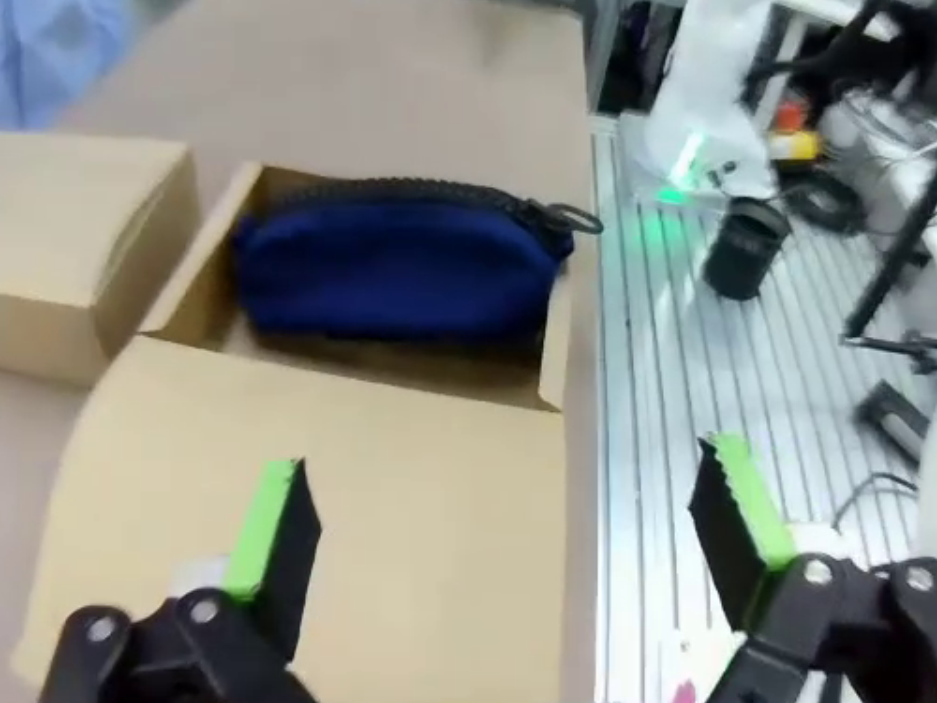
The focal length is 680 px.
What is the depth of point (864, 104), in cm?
104.6
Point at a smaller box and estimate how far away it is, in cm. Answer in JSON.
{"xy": [30, 255], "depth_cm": 37.4}
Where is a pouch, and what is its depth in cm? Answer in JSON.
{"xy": [398, 263], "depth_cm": 42.5}
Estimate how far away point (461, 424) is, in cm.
34.1
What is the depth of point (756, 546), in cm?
10.1
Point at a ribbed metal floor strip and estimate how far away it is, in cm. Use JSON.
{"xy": [694, 377], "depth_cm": 68.3}
